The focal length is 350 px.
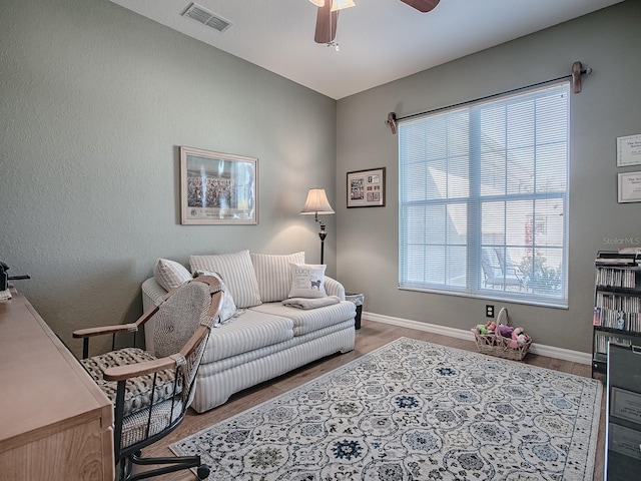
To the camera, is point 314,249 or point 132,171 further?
point 314,249

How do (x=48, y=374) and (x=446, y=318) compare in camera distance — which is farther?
(x=446, y=318)

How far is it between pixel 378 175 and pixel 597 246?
2.25 metres

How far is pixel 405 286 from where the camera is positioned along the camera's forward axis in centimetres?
411

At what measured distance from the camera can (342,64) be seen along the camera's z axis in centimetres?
367

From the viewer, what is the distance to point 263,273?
3.37m

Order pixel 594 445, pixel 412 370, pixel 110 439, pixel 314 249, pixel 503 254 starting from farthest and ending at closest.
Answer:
pixel 314 249, pixel 503 254, pixel 412 370, pixel 594 445, pixel 110 439

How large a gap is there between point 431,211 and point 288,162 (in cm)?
170

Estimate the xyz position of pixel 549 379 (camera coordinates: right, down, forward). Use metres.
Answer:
(1.69, 1.03, 2.61)

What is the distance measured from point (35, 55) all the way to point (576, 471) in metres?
3.89

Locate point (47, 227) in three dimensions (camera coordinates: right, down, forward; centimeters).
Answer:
(-185, -8, 239)

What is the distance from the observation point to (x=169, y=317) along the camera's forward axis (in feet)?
5.69

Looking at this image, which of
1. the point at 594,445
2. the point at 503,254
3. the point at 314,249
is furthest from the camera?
the point at 314,249

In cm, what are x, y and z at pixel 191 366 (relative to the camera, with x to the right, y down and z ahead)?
(-52, 51, 144)

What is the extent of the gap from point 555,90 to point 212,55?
310 cm

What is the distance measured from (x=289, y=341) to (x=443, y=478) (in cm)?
138

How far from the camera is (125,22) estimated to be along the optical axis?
2732 mm

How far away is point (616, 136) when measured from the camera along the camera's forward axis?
2764 millimetres

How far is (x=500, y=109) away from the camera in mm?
3406

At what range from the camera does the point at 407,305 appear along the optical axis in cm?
406

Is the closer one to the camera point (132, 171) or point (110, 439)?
point (110, 439)

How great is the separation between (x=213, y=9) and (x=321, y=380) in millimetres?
2950

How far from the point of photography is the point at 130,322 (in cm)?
281
